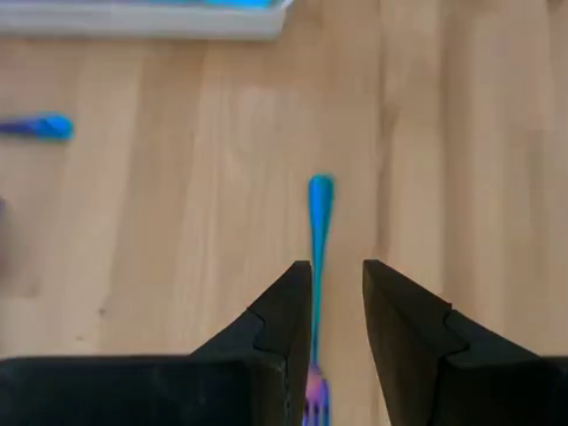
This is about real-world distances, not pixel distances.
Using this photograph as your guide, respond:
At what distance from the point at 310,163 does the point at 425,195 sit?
0.091 meters

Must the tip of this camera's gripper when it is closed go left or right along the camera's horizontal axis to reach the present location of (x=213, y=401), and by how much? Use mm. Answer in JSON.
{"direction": "left", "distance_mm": 22}

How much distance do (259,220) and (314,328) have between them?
0.285 ft

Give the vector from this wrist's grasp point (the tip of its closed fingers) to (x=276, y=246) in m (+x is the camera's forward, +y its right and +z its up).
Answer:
(0.174, -0.021, -0.005)

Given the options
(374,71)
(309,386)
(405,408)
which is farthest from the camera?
(374,71)

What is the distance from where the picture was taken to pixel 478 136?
29.5cm

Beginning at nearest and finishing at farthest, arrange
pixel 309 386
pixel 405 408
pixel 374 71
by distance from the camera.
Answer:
pixel 405 408
pixel 309 386
pixel 374 71

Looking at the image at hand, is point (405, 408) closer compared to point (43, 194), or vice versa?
point (405, 408)

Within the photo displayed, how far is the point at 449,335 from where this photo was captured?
6.4cm

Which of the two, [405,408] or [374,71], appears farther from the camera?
[374,71]

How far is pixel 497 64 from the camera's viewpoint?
12.13 inches

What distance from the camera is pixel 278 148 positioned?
11.76 inches

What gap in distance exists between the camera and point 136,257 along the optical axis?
28.4 cm

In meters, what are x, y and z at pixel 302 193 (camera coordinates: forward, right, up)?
(0.290, 0.014, 0.015)

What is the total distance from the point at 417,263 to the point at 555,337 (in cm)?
11.1

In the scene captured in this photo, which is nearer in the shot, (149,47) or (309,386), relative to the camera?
(309,386)

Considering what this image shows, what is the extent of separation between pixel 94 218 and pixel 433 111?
0.901 ft

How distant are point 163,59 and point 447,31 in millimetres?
237

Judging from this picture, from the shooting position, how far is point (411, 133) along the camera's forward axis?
0.298 m

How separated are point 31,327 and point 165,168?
14.5 cm

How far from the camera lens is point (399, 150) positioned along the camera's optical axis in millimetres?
295

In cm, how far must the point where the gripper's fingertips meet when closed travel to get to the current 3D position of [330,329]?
17.2

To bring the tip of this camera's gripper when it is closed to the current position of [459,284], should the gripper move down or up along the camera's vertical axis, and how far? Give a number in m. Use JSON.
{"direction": "down", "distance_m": 0.032}

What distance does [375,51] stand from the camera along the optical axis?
0.313m

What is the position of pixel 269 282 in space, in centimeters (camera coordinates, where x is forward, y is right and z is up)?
(27.7, -1.0, -5.0)

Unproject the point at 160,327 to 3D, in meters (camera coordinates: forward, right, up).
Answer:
(0.273, -0.087, -0.080)

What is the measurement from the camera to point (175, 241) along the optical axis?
28.6 centimetres
